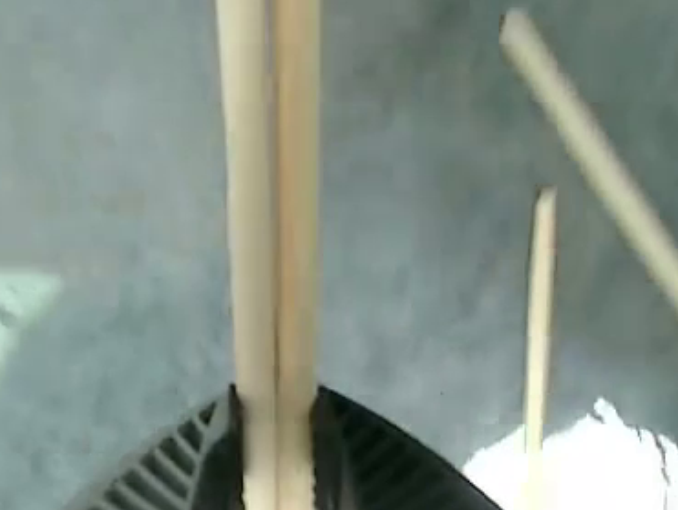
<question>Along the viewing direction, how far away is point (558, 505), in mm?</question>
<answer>252 mm.</answer>
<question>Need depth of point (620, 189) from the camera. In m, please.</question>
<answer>0.232 m.</answer>
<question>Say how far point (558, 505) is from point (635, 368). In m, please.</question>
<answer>0.049 m.</answer>
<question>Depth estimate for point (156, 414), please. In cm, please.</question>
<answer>27.5 cm.</answer>
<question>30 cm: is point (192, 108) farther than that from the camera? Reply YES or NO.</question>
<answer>NO.</answer>
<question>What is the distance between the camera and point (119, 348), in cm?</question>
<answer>27.3 cm.</answer>
